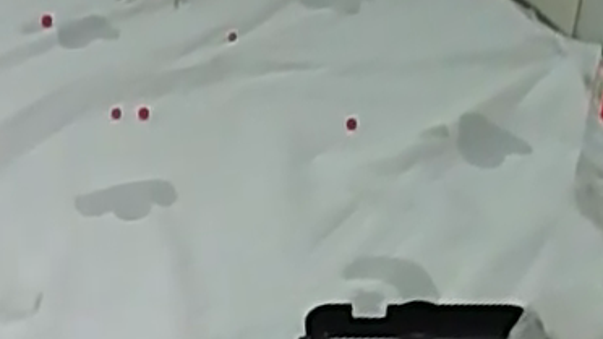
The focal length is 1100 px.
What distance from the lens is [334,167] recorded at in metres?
0.655

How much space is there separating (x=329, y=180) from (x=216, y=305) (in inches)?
5.01

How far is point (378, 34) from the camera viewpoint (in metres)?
0.790

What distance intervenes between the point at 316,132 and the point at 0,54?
0.245m

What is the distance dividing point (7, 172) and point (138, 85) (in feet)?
0.417

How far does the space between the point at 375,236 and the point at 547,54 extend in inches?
9.34

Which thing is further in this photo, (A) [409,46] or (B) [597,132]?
(A) [409,46]

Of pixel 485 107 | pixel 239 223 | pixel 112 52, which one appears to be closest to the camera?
pixel 239 223

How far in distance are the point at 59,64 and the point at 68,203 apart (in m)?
0.178

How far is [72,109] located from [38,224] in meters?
0.130

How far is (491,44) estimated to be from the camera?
0.772m

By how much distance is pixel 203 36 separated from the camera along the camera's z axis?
0.783 metres

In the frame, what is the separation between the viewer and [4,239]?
22.92 inches

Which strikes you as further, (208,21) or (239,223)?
(208,21)

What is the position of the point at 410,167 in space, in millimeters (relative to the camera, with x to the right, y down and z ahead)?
(64, -1, 658)

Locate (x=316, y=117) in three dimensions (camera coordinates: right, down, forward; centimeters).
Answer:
(0.9, -3.2, 69.0)

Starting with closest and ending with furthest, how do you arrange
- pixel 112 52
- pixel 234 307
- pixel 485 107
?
pixel 234 307, pixel 485 107, pixel 112 52

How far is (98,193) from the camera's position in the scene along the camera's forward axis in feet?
2.053

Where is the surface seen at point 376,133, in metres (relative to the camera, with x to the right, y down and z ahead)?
(0.046, -0.022, 0.681)

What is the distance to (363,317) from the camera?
0.526 meters

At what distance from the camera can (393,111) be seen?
69.8 cm

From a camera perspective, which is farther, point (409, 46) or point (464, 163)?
point (409, 46)

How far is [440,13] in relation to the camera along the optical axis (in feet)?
2.668
